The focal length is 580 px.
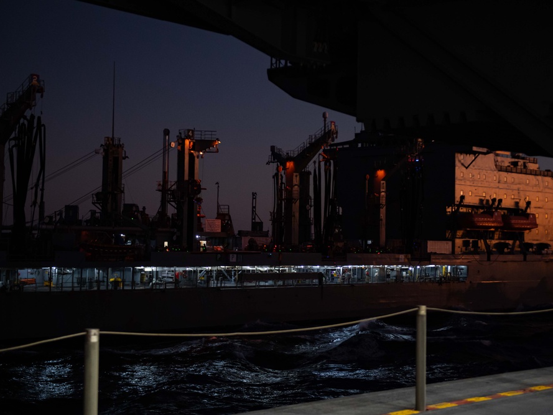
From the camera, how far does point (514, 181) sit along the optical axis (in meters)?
49.8

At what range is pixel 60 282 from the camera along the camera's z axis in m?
25.9

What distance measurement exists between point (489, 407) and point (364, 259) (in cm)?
3242

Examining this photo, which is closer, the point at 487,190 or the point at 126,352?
the point at 126,352

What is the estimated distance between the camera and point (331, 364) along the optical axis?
19245 millimetres

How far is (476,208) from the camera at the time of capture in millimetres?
48286

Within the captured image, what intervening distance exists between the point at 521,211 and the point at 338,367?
36.4 metres

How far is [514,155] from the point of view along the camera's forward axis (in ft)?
171

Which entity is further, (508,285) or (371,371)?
(508,285)

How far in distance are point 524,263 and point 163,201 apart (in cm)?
2600

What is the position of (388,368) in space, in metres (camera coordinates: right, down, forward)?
(3.64, 5.21, 18.98)

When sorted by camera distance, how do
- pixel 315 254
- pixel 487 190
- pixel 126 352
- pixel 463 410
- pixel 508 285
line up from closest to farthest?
1. pixel 463 410
2. pixel 126 352
3. pixel 315 254
4. pixel 508 285
5. pixel 487 190

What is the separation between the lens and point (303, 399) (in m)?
14.1

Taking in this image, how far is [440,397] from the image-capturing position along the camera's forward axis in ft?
17.0

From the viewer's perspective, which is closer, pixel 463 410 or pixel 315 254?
pixel 463 410

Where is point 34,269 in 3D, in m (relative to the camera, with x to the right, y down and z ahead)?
(-10.50, 2.67, 25.25)

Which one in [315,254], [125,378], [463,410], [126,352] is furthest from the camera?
[315,254]

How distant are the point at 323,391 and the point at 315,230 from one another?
3278 cm

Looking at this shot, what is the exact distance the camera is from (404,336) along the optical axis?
26.4 m

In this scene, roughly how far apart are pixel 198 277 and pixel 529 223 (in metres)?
29.9

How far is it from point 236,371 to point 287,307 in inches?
481

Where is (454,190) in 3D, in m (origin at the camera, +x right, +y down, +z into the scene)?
(14.43, -1.36, 47.40)

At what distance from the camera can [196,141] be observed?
3582 cm
